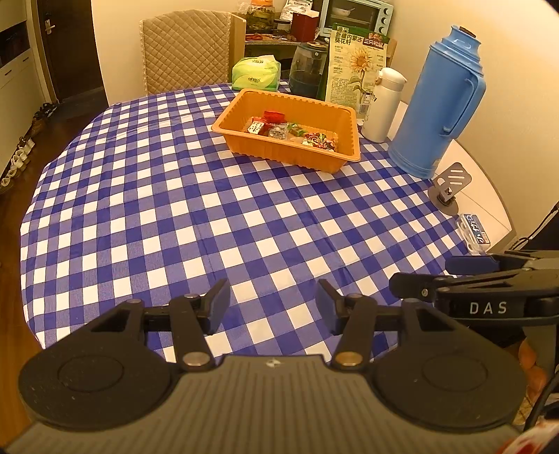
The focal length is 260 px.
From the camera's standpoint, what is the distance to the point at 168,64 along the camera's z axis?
1000 mm

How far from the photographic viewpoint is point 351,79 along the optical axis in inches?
22.73

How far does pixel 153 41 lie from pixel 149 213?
1.007 meters

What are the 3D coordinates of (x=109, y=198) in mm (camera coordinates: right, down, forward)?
(-291, -40, 398)

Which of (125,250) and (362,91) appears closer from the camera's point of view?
(125,250)

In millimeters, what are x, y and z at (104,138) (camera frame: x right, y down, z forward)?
(-404, -198, 506)

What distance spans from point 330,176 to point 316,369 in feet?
1.502

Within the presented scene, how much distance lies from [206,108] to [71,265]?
489mm

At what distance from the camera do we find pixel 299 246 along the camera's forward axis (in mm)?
383

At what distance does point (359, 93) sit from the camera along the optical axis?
608mm

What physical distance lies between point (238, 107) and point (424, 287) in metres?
0.506

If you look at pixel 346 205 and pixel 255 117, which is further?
pixel 255 117

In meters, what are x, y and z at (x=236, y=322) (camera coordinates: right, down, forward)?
(-0.046, 0.126, 0.304)

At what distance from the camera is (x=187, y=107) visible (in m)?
0.608

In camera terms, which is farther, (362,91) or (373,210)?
(362,91)

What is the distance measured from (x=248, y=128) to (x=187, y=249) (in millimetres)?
286

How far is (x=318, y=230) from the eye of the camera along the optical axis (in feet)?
1.329

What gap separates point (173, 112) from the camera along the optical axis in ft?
1.931

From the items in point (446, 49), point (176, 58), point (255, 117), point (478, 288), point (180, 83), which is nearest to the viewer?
point (478, 288)

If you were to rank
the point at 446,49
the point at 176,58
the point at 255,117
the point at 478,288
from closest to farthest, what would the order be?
the point at 478,288 → the point at 446,49 → the point at 255,117 → the point at 176,58

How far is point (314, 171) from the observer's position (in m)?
0.489

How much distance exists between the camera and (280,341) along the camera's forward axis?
11.60 inches

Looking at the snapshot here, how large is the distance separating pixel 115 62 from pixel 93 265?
4.382ft
